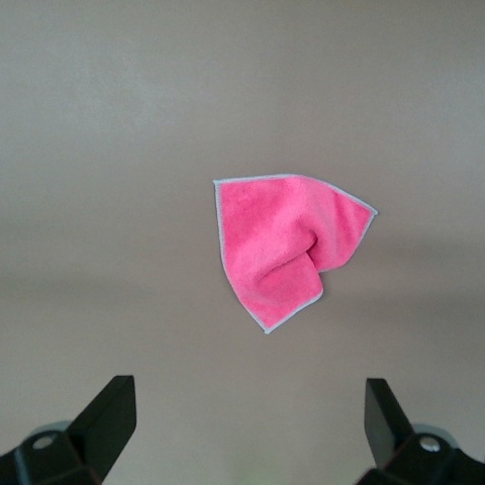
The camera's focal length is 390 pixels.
Is the towel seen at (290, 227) at a distance of less than 67 cm from the tips of the gripper fingers? Write 1 for yes and 0 for no.
1
